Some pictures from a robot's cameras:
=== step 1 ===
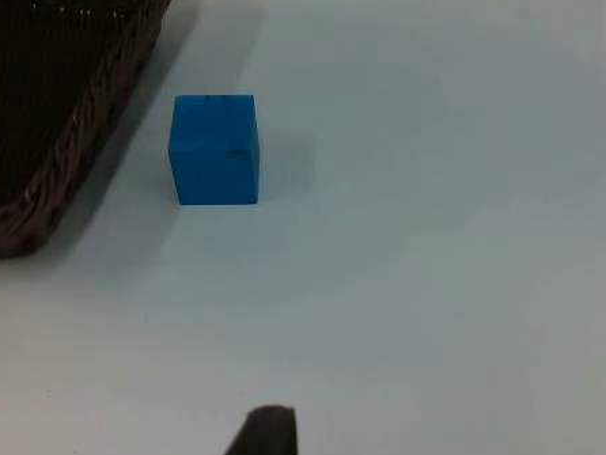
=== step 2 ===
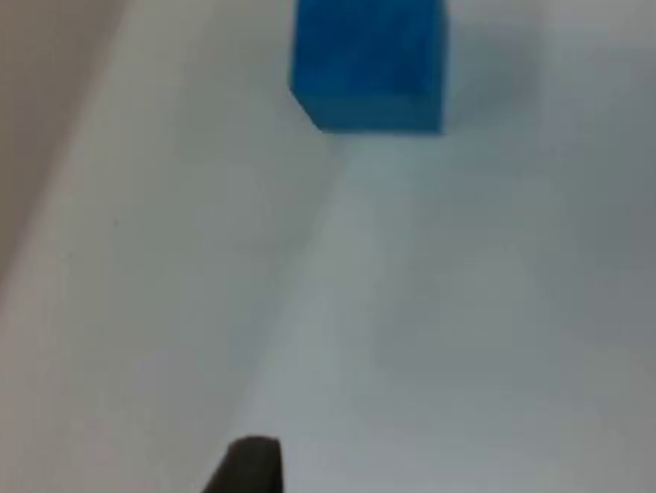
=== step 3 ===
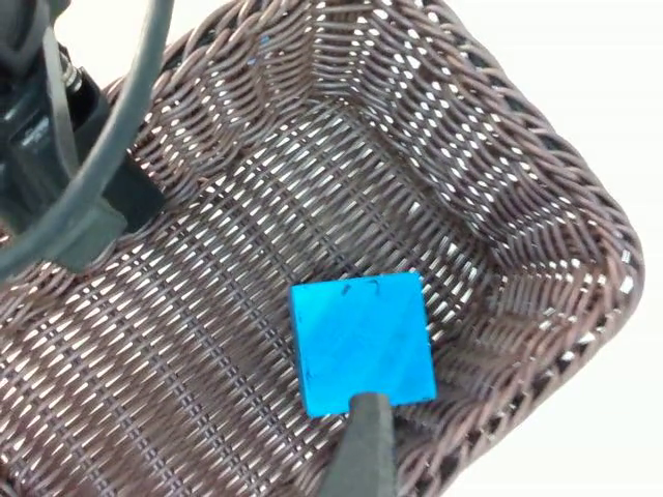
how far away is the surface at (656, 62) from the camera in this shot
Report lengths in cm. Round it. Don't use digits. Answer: Forty-four centimetres
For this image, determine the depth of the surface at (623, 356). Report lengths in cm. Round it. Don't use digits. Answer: Thirty-eight centimetres
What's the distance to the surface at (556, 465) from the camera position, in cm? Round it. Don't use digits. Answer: Thirty-six centimetres
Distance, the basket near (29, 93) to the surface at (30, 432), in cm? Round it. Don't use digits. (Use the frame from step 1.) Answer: Twenty-four centimetres
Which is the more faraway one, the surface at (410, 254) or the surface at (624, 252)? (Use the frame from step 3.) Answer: The surface at (410, 254)
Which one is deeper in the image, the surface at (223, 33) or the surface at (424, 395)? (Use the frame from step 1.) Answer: The surface at (223, 33)
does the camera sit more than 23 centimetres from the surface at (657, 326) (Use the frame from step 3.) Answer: Yes
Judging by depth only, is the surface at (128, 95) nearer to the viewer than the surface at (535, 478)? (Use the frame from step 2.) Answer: No
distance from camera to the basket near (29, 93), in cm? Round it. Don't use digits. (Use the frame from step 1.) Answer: Fifty-five centimetres
